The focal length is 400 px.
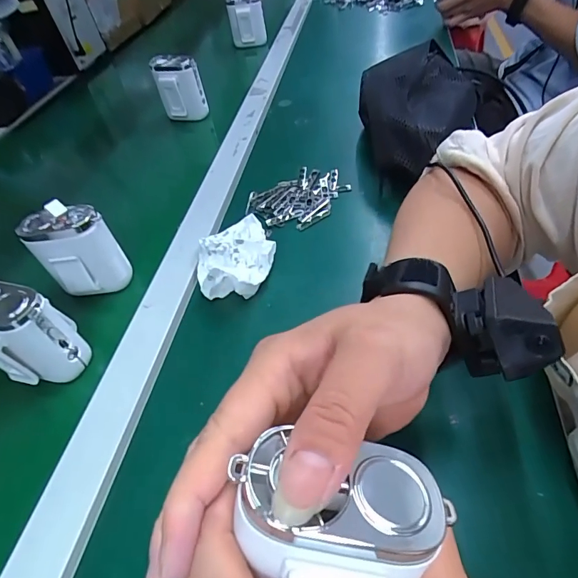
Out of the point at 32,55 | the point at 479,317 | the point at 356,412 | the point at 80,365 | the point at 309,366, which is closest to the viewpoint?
the point at 356,412

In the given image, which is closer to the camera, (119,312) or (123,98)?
(119,312)

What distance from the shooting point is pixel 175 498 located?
13.2 centimetres

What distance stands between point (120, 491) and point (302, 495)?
21.4cm

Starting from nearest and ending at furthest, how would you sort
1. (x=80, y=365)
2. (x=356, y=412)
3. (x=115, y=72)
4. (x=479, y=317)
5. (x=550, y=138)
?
1. (x=356, y=412)
2. (x=479, y=317)
3. (x=550, y=138)
4. (x=80, y=365)
5. (x=115, y=72)

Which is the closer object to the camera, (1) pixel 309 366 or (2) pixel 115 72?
(1) pixel 309 366

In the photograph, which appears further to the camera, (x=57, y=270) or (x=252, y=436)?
(x=57, y=270)

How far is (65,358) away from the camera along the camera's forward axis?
0.33 m

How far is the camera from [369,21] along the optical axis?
862 millimetres

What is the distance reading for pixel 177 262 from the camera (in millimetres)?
414

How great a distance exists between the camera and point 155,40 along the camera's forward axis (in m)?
0.92

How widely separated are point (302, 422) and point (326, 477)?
0.061ft

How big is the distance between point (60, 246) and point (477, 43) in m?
1.90

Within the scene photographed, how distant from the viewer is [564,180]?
0.815ft

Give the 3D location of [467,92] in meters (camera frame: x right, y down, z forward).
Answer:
(0.212, -0.233, 0.467)

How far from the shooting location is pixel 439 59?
48.3 cm

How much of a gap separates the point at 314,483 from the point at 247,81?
3.289 feet

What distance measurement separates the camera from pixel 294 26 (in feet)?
2.78

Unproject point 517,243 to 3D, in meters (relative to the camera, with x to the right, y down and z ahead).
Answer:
(0.175, -0.034, 0.299)

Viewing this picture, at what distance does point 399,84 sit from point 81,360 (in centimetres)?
43.8

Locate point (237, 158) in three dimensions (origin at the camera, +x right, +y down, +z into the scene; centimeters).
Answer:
(-6.9, -17.6, 54.5)

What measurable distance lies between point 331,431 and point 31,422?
0.36m

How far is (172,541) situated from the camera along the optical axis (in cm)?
12.6
